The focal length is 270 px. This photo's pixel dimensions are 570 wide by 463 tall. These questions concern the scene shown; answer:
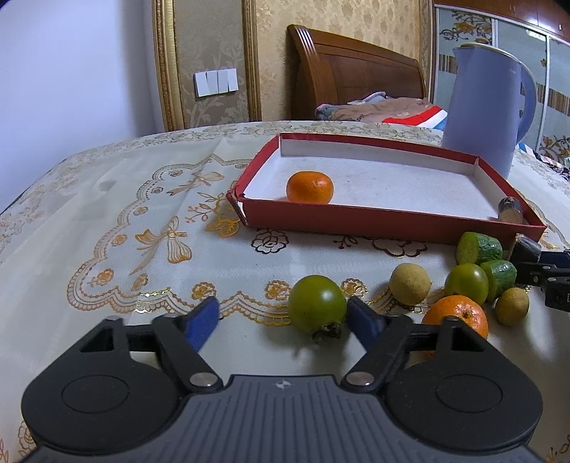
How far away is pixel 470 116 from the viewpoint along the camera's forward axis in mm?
330

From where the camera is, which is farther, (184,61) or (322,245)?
(184,61)

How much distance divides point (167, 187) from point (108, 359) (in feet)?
0.972

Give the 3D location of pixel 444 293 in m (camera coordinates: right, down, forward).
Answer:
(0.120, 0.042, 0.170)

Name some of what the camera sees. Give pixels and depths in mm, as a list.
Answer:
- embroidered cream cloth (124, 232): 241 mm
- wooden bed headboard (356, 71): 1262 mm
- green persimmon (316, 308): 127 mm
- red tray (374, 217): 205 mm
- blue electric kettle (488, 106): 298 mm

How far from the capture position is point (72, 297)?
6.60 inches

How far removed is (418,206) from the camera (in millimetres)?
263

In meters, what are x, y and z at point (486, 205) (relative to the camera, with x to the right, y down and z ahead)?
(0.261, -0.041, 0.267)

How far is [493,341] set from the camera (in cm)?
13.0

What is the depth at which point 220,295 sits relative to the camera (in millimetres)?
178

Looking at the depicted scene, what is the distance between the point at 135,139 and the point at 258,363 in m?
0.628

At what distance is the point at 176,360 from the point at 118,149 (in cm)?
61.7

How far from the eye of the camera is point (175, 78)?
0.699m

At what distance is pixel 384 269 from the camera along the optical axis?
194 mm

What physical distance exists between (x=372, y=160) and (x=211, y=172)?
0.227 metres

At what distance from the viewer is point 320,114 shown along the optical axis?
1.068 meters

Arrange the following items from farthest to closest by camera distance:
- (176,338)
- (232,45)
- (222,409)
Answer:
(232,45), (176,338), (222,409)

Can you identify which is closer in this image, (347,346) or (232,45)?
(347,346)
